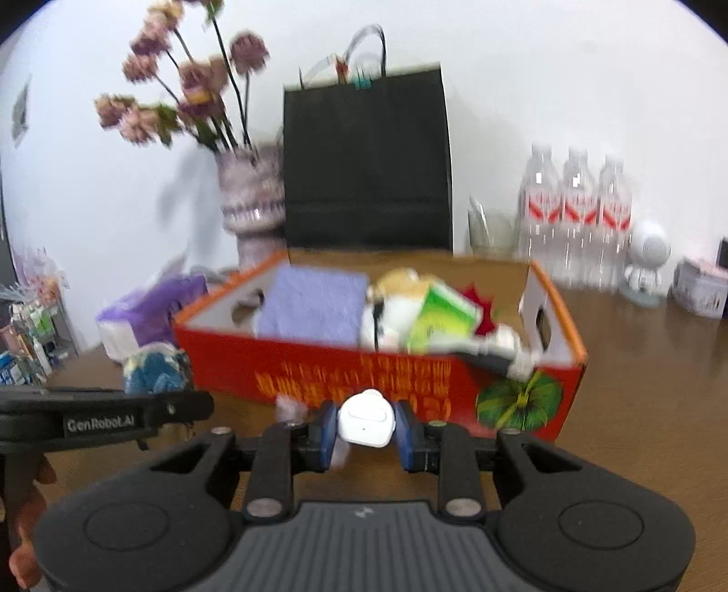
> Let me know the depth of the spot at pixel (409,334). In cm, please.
31.3 cm
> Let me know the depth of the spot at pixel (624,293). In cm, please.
44.4 cm
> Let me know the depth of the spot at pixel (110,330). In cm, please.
32.6 cm
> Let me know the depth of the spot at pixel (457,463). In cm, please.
7.4 cm
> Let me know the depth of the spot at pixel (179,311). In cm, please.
37.7 cm
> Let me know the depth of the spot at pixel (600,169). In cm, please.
41.2 cm
